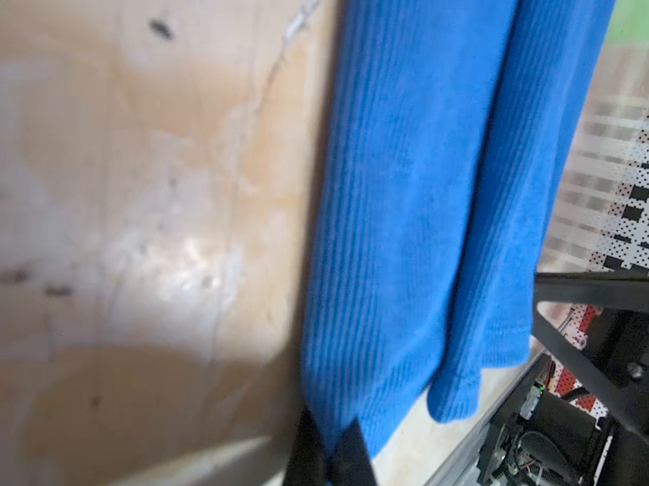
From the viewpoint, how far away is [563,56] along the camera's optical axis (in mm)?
89

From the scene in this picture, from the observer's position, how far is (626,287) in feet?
0.575

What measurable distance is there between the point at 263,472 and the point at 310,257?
52 millimetres

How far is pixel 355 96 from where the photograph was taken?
6.3cm

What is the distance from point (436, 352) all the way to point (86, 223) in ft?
0.366

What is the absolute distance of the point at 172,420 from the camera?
0.063m

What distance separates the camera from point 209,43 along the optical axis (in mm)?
46

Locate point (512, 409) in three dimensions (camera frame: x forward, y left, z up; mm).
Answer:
(351, -179, -148)

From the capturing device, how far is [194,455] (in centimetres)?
7.0

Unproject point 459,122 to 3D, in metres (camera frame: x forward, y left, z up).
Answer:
(0.085, -0.032, 0.027)

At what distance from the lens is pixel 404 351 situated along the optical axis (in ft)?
0.332

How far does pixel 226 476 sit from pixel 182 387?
0.030m

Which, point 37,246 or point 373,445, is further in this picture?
point 373,445

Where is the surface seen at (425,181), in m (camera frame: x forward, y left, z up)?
(0.084, -0.024, 0.014)

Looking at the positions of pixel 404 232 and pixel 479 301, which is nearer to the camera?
pixel 404 232

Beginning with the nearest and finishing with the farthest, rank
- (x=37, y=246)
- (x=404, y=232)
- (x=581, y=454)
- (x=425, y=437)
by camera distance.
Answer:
(x=37, y=246), (x=404, y=232), (x=425, y=437), (x=581, y=454)

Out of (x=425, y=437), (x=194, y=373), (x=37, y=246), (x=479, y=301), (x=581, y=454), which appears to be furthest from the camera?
(x=581, y=454)

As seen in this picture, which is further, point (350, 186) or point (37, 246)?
point (350, 186)

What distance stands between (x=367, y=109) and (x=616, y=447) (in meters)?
0.395

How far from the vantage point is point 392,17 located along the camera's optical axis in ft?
0.198

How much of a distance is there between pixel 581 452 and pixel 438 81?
39.7cm

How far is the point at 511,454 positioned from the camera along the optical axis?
1.191ft
